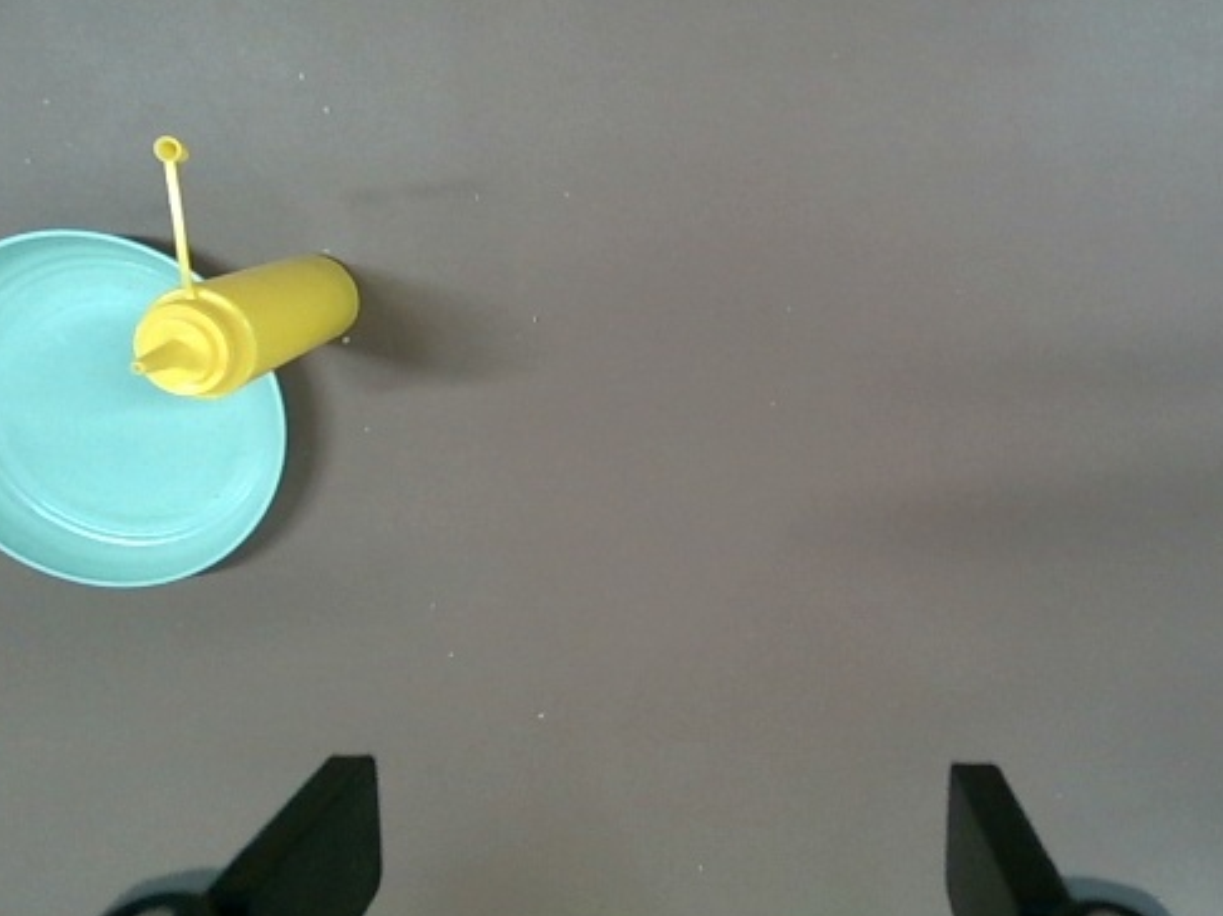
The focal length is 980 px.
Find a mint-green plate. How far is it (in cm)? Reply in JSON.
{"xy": [111, 481], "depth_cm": 54.2}
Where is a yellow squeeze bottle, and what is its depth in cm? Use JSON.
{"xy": [212, 335], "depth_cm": 39.0}
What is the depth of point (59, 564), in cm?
53.7
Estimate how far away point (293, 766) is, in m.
0.601
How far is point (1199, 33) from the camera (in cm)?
51.0
